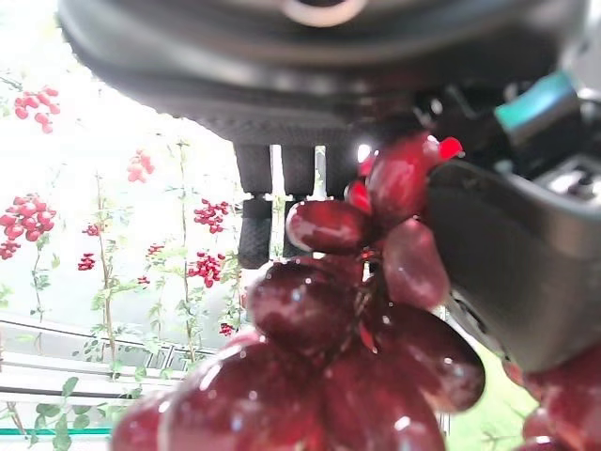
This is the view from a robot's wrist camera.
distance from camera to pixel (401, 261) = 8 centimetres.
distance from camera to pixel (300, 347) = 7 centimetres.
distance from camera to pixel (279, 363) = 6 centimetres.
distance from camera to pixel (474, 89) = 5 centimetres.
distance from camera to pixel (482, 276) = 7 centimetres.
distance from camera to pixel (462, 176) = 6 centimetres.
